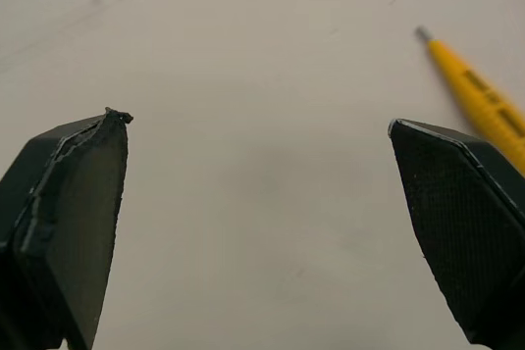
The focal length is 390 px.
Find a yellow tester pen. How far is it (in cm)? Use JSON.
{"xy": [498, 120], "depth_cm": 18.1}
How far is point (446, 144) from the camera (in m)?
0.075
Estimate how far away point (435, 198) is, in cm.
8.0
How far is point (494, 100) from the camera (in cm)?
18.8
